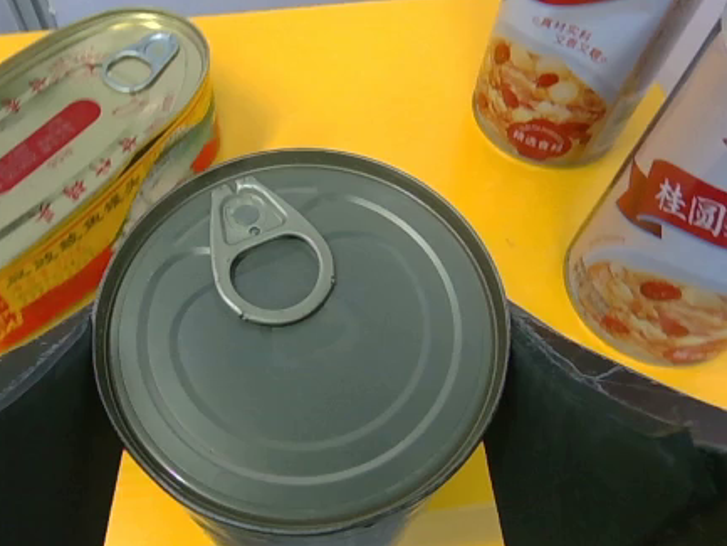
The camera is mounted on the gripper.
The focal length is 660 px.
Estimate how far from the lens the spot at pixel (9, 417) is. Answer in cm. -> About 8.1 cm.
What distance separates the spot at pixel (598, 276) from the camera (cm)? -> It's 22.5 cm away.
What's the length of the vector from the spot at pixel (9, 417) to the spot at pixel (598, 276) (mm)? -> About 191 mm apart.
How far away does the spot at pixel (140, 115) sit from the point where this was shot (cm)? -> The camera is 22.3 cm from the spot at pixel (140, 115).
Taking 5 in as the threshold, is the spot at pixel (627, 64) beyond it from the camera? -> yep
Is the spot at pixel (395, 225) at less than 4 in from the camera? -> nope
